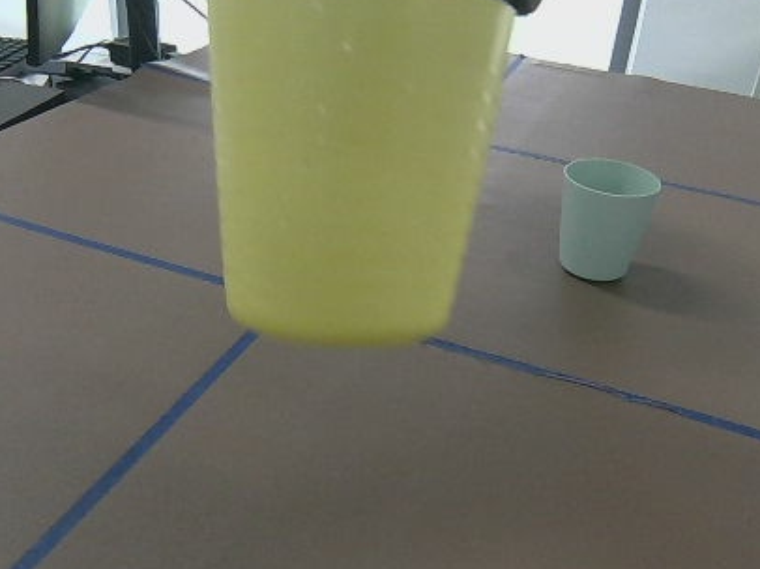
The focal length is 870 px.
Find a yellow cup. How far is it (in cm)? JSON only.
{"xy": [326, 124], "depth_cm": 22.7}
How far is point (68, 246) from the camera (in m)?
0.696
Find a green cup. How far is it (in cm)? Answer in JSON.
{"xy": [609, 197], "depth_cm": 67.4}
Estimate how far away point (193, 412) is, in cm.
53.4
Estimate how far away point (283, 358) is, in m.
0.590
